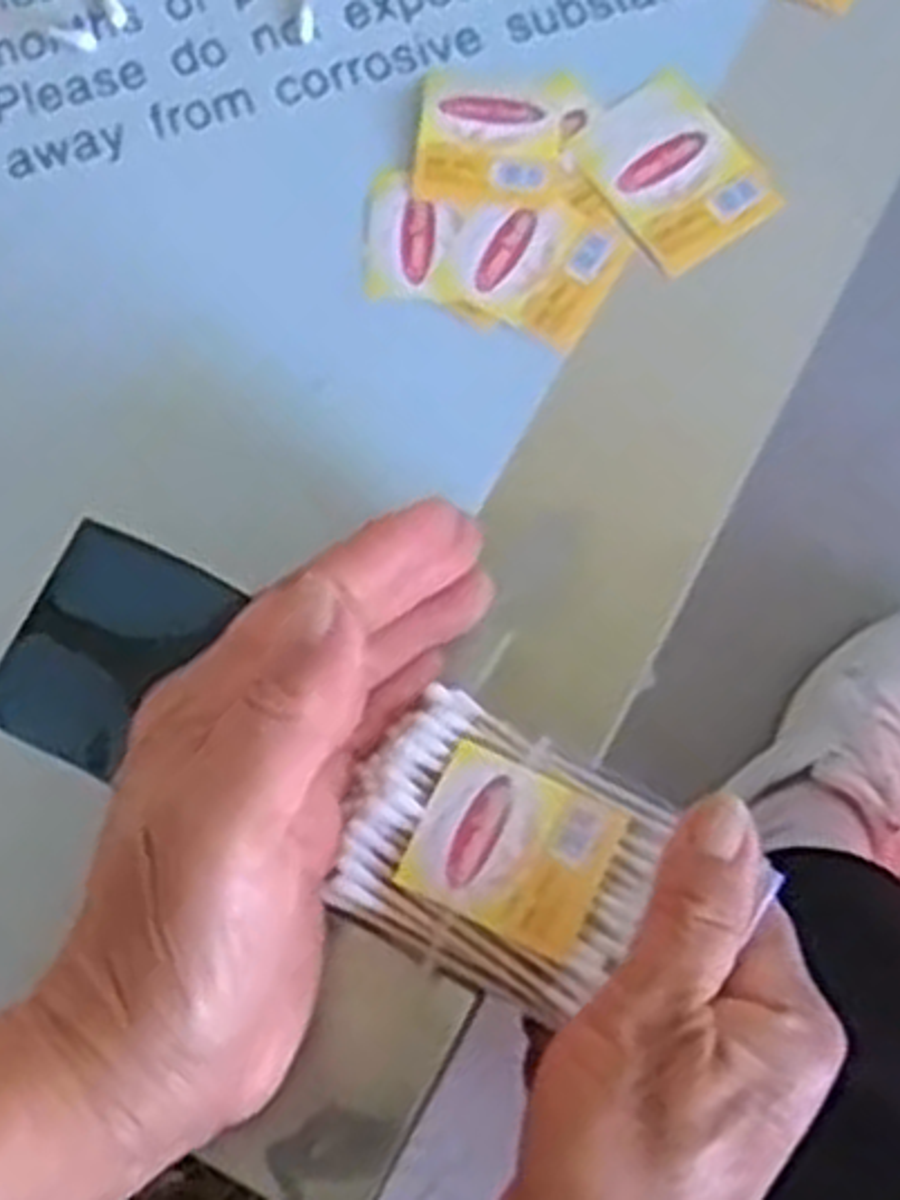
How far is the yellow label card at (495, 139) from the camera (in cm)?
44.7
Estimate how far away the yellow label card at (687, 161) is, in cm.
44.4
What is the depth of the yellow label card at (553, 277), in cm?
43.7
